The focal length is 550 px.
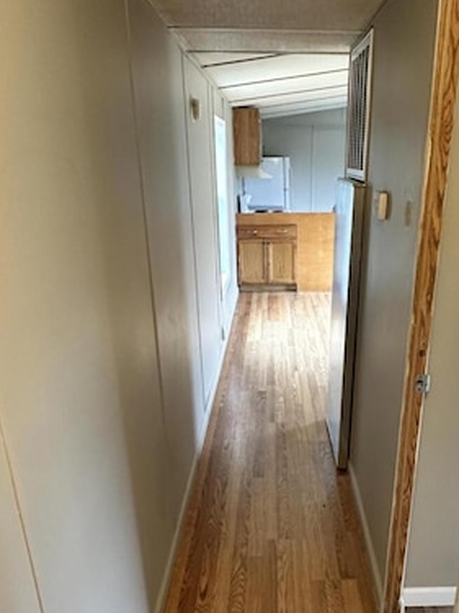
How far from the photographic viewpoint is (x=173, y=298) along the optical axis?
2544 mm

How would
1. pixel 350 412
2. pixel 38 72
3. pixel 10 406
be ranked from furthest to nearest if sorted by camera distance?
1. pixel 350 412
2. pixel 38 72
3. pixel 10 406

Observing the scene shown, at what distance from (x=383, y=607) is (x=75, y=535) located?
1363mm

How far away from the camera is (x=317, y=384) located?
4.08 m

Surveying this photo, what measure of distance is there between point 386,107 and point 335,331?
4.07 ft

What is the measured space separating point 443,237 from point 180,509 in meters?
1.68

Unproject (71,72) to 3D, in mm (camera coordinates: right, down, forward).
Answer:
(-339, -502, 1391)

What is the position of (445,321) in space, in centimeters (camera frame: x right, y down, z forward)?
(71, 6, 171)

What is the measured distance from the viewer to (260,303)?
20.9 feet

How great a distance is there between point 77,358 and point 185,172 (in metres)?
1.93

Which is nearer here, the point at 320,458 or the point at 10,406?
the point at 10,406

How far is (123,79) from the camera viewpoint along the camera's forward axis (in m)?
1.85

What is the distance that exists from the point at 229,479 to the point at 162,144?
171 cm

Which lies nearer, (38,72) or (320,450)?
(38,72)

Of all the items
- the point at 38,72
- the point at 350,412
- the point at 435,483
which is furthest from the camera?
the point at 350,412

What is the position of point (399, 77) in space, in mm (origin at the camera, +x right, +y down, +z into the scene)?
(618, -776, 2015)

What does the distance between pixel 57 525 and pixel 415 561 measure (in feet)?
4.72

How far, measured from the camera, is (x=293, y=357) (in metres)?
4.65

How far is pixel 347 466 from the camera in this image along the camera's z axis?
2929 millimetres

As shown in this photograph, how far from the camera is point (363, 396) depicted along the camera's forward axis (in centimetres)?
258

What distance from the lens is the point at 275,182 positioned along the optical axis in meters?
8.10

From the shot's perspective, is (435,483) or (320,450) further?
(320,450)

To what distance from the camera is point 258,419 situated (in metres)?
3.62
